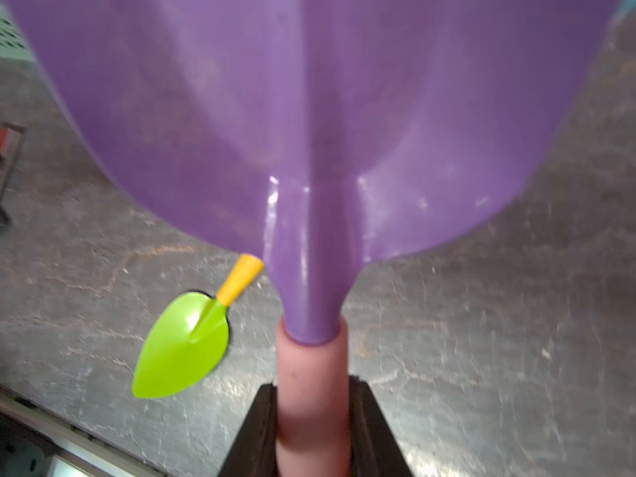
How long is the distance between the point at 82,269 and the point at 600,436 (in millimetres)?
486

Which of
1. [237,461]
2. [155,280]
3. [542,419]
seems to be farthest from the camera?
[155,280]

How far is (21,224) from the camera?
0.372m

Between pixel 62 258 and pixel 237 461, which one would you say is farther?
pixel 62 258

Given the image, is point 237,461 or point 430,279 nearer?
point 237,461

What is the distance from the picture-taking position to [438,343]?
0.850ft

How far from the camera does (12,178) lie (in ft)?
1.265

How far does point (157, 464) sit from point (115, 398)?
7.3 centimetres

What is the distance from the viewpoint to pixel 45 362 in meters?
0.338

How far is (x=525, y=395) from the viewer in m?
0.242

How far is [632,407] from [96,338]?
18.35 inches

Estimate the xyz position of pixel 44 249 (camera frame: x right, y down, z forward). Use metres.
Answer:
(-0.322, 0.012, 0.359)

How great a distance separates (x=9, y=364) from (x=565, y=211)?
1.877 ft

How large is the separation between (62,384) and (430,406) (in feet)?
1.207

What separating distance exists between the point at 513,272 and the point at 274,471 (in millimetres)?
244

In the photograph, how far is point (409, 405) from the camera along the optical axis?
10.14 inches

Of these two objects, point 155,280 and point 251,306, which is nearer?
point 251,306

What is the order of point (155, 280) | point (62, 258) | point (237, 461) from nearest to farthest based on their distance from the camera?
point (237, 461), point (155, 280), point (62, 258)

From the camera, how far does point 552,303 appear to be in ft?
0.809

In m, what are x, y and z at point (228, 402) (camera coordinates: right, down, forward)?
(-0.082, 0.139, 0.289)

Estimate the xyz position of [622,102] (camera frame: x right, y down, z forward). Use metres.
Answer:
(0.247, -0.104, 0.253)

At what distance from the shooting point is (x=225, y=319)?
0.297 meters

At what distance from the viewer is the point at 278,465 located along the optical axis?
0.079 m
